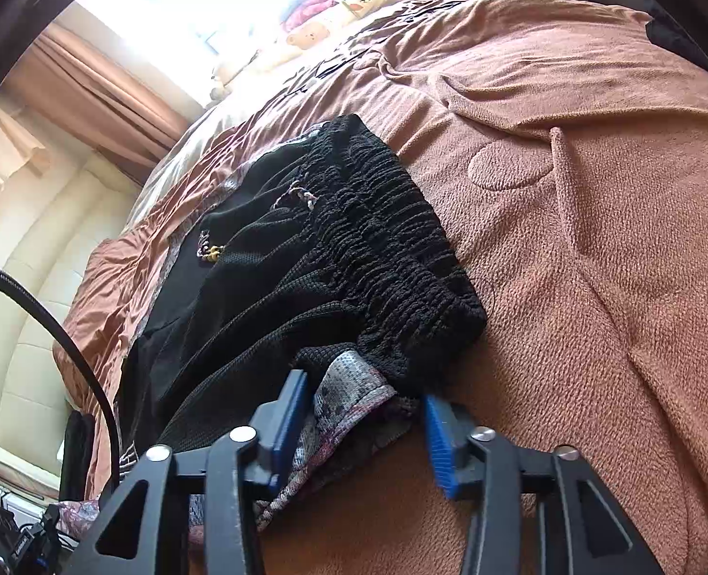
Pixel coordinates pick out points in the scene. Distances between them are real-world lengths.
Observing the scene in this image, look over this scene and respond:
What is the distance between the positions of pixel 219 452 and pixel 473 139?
0.218 m

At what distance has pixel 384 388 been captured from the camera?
0.092m

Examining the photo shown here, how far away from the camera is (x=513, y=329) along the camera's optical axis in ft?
0.336

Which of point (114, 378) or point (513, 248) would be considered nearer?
point (513, 248)

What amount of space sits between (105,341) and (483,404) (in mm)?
862

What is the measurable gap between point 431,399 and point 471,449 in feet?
0.082

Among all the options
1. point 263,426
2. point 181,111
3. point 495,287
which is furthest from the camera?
point 181,111

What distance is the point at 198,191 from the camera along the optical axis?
0.552 metres

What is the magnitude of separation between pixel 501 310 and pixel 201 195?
58.0 centimetres

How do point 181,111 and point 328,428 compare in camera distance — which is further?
point 181,111

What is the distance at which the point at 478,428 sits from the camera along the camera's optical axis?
0.248 feet

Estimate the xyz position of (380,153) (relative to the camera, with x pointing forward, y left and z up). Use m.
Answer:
(0.185, -0.017, 0.088)

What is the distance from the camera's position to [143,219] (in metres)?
0.860

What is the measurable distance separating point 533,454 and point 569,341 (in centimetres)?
4.5

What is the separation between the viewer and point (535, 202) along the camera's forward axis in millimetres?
125

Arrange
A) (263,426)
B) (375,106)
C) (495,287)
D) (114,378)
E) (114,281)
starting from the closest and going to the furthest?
(263,426), (495,287), (375,106), (114,378), (114,281)

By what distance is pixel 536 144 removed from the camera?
0.139 m

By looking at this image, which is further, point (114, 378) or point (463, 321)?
point (114, 378)

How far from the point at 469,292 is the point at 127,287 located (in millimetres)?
855

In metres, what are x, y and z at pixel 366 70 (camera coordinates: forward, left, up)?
(0.372, -0.016, 0.330)

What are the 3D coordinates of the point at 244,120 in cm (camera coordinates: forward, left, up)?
(76.1, 32.8, 50.1)

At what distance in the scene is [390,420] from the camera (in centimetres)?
10.0

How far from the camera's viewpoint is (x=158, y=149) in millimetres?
1192
